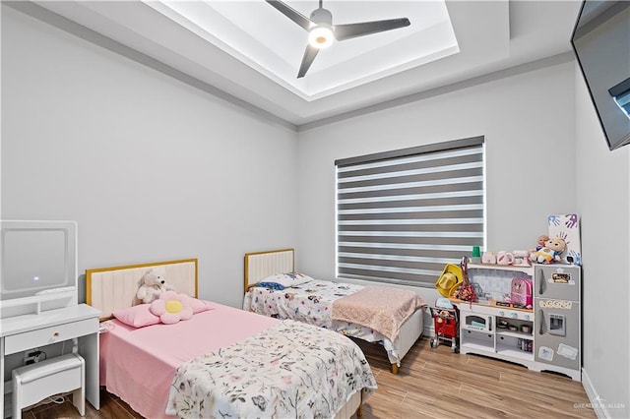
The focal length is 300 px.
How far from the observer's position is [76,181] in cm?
251

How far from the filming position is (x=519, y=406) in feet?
7.33

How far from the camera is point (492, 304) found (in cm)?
304

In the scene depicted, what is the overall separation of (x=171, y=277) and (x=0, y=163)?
1605 millimetres

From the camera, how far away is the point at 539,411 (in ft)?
7.14

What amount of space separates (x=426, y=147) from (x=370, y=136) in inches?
32.9

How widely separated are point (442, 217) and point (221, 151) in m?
2.85

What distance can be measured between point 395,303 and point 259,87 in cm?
295

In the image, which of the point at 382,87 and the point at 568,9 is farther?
the point at 382,87

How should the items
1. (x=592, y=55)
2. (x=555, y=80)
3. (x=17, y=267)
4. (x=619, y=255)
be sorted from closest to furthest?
(x=592, y=55), (x=619, y=255), (x=17, y=267), (x=555, y=80)

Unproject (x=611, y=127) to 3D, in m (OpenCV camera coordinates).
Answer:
(1.54, -0.43, 1.54)

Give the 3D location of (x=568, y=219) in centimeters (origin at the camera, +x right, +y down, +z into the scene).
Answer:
(240, 10, 280)

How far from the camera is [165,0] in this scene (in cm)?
256

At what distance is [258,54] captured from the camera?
3420 millimetres

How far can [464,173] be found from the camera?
3486 millimetres

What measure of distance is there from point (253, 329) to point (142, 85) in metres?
2.60

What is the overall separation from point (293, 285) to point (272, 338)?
1.79 metres

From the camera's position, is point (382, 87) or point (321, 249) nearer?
point (382, 87)

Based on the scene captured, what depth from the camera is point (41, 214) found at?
2326 millimetres

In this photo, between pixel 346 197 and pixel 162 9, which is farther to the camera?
pixel 346 197

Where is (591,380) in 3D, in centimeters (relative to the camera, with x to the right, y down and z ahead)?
(218, 135, 233)

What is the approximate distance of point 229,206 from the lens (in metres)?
3.79

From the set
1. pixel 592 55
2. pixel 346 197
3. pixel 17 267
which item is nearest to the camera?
pixel 592 55
